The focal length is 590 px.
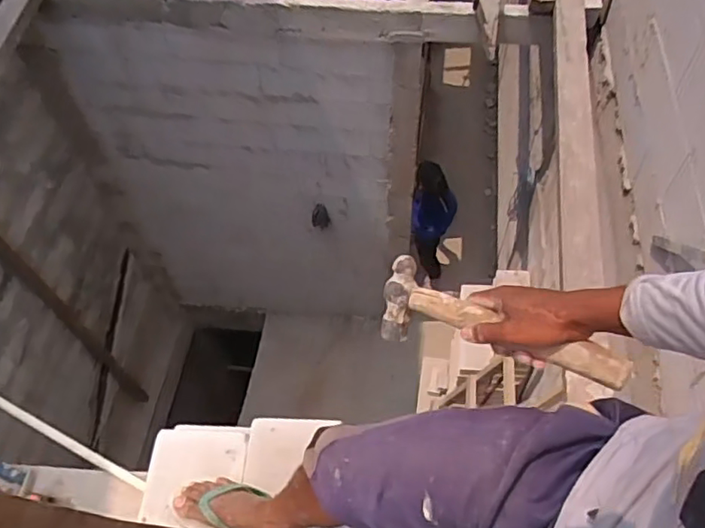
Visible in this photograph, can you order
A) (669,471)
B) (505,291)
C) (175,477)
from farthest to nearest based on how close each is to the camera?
(175,477), (505,291), (669,471)

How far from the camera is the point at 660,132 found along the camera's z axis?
1841mm

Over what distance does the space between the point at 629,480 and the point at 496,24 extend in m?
2.62

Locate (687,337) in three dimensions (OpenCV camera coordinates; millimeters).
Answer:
(301, 66, 519)

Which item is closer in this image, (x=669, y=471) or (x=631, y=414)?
(x=669, y=471)

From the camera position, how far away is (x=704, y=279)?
510 mm

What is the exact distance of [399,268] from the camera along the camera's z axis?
2.350ft

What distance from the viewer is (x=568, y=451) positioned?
55.9 centimetres

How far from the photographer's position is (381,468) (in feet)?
2.20

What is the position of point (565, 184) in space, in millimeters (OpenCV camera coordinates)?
(700, -260, 1922)

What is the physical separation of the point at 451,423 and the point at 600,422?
0.541 ft

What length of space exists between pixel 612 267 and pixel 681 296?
1753mm

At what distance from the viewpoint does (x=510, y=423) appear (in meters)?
0.61

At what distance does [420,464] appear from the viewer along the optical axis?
0.65 metres

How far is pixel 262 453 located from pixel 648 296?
913 millimetres

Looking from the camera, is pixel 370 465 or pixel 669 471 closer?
pixel 669 471

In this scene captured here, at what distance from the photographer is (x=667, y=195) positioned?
1.80 meters

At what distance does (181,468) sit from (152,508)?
0.294 feet

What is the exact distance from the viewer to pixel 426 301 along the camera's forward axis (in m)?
0.70

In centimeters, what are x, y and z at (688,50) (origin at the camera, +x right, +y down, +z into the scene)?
(96.8, -61.5, 168.3)

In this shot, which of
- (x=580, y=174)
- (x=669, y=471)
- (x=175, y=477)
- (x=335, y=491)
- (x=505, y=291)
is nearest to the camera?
(x=669, y=471)

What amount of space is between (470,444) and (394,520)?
0.421 feet

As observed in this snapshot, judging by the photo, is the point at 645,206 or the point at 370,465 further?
the point at 645,206
